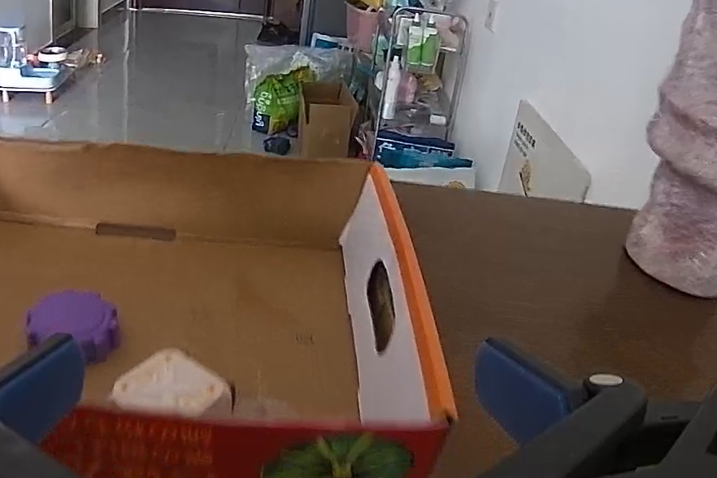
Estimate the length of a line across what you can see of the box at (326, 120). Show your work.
Actual size ≈ 20.5 cm
Endpoints: (298, 120), (354, 120)
Apparent size = 354 - 298 = 56 px
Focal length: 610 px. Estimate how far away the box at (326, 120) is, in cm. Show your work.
Distance = focal length · actual size / apparent size = 610 · 20.5 / 56 = 223.3 cm
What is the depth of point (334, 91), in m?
2.39
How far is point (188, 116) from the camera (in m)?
2.76
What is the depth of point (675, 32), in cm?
76.6
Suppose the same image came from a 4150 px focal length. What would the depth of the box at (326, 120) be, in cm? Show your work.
Distance = focal length · actual size / apparent size = 4150 · 20.5 / 56 = 1519.2 cm
